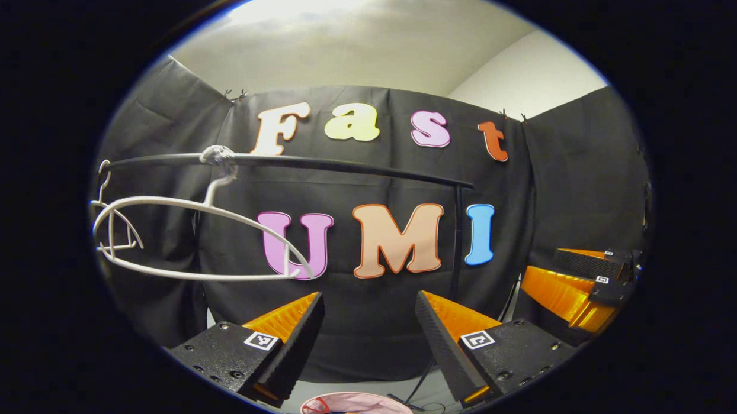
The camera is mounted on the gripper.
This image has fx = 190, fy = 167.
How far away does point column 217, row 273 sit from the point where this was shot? Close to 22.6 inches.
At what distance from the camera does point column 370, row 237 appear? The camera is 24.7 inches from point column 370, row 237.
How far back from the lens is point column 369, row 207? 25.3 inches.
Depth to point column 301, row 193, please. Around 25.8 inches.
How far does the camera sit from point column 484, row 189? Looks like 28.0 inches.
